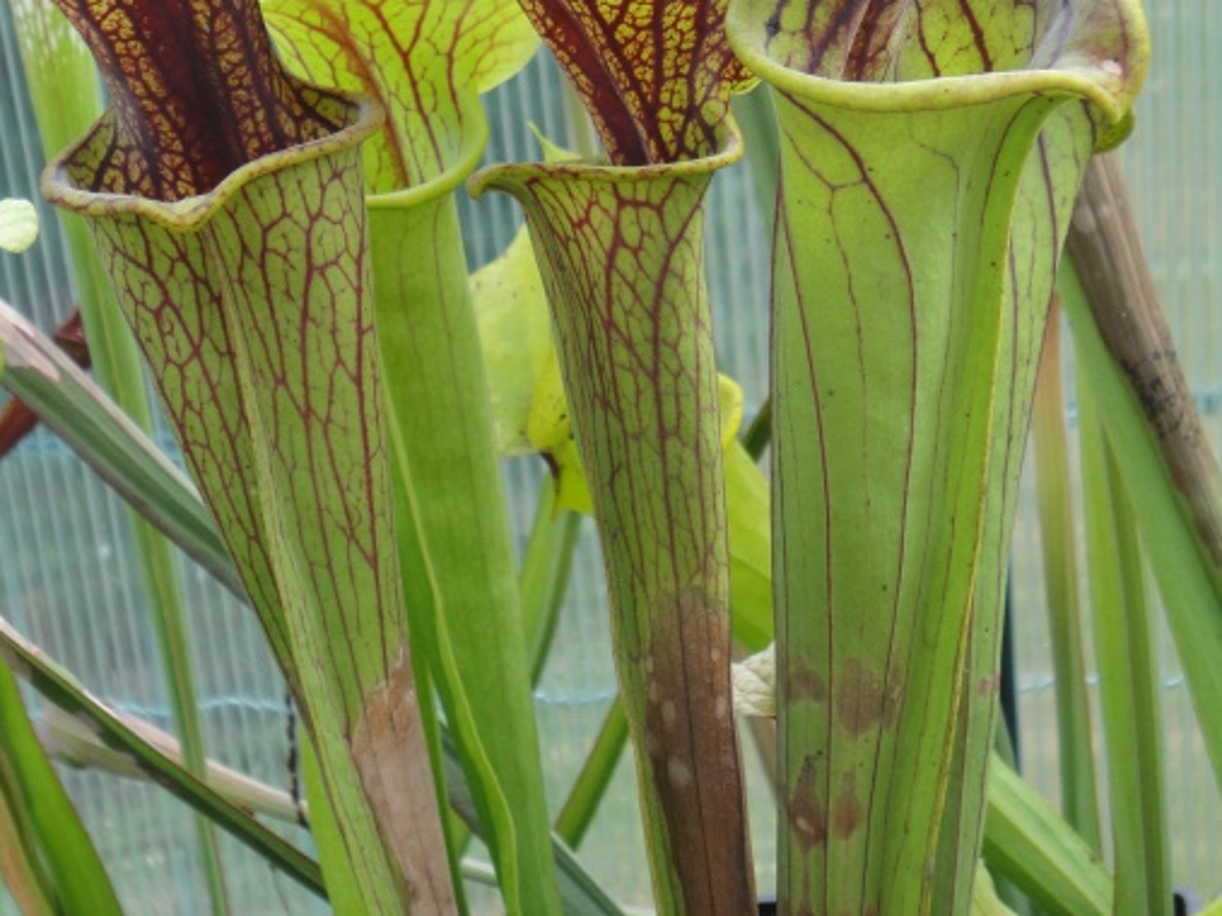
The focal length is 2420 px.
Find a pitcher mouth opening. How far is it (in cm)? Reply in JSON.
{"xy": [201, 206], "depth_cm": 33.6}
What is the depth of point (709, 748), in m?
0.365
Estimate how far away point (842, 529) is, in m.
0.323
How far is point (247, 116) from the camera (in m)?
0.359
